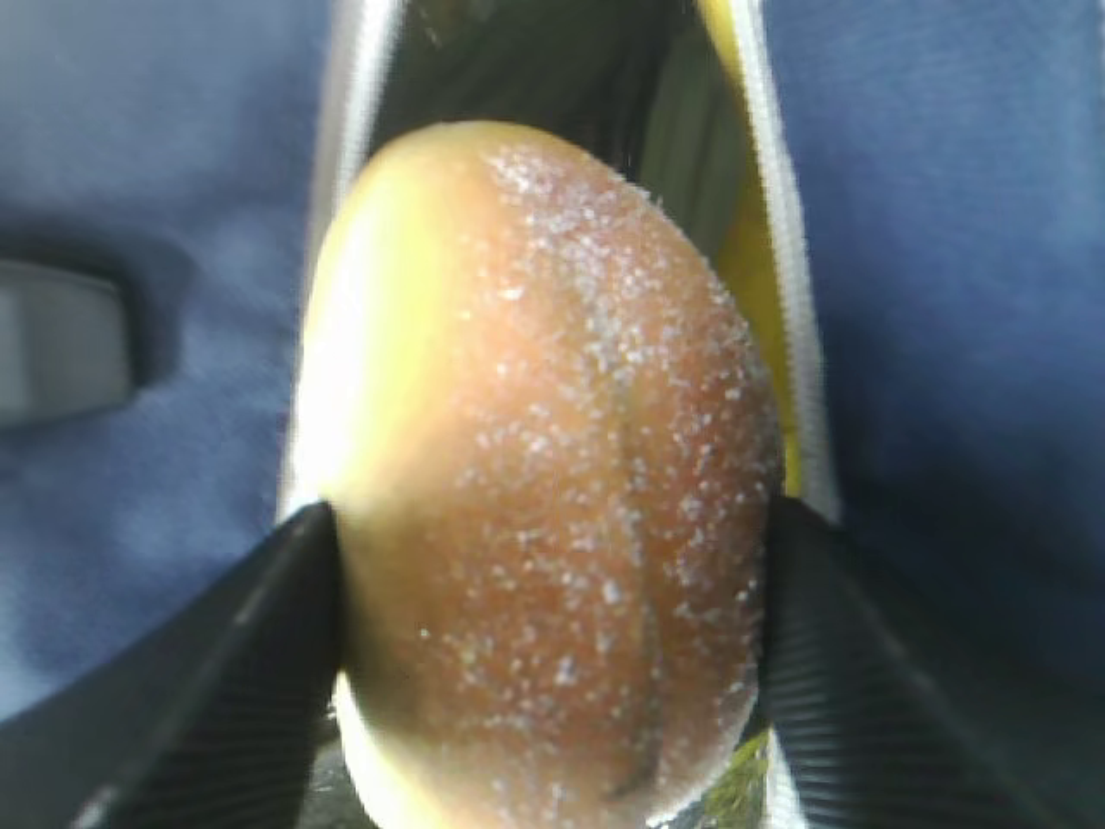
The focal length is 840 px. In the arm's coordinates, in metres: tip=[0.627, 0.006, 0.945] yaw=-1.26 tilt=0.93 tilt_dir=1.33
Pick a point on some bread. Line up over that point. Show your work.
Bread: pixel (537, 468)
Where the gripper would land: (548, 560)
Error right in the image ~ 0.018 m
Error up in the image ~ 0.015 m
Image right, in the arm's axes = (cos(yaw), sin(yaw)) = (cos(-1.26), sin(-1.26)) = (0.306, -0.952)
Image up, in the arm's axes = (-sin(yaw), cos(yaw)) = (0.952, 0.306)
Move = error right * image right + error up * image up = 0.018 * (0.306, -0.952) + 0.015 * (0.952, 0.306) = (0.020, -0.013) m
Goal = tip + move = (0.627, 0.006) + (0.020, -0.013) = (0.647, -0.007) m
Length of the move = sqrt(0.020**2 + (-0.013)**2) = 0.024 m
Already lined up (within 0.02 m)? 0.024 >= 0.02, so no
